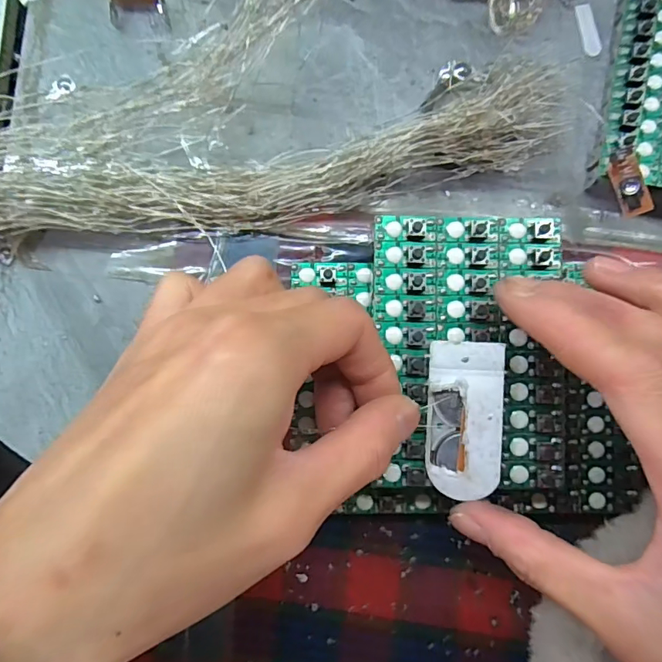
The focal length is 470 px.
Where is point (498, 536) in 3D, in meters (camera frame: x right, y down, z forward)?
(0.051, 0.062, 0.143)

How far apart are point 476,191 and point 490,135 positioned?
0.076ft

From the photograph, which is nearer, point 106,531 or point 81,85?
point 106,531

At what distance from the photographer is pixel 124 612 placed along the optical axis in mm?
89

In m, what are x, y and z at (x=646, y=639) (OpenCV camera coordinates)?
(0.082, 0.080, 0.122)

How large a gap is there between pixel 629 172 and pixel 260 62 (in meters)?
0.156

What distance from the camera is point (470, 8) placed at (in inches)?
8.23

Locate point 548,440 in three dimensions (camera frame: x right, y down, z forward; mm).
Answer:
(75, 38, 163)

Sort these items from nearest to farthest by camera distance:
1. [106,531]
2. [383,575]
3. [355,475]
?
[106,531] < [355,475] < [383,575]

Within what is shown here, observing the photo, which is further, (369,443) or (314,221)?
(314,221)

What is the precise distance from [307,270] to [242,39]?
11.0cm

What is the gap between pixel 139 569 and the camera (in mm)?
91

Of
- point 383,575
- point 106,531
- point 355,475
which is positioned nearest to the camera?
point 106,531

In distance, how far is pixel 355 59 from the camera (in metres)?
0.207

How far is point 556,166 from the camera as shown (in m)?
0.206

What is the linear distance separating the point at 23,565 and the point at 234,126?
0.175 metres

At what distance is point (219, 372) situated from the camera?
101mm

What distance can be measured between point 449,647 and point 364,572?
0.045 metres

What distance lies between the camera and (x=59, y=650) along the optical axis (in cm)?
8.6

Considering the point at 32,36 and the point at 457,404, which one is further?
the point at 32,36

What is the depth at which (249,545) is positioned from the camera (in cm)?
10.2

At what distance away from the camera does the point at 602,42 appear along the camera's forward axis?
209 mm

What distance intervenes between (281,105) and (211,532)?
6.93 inches
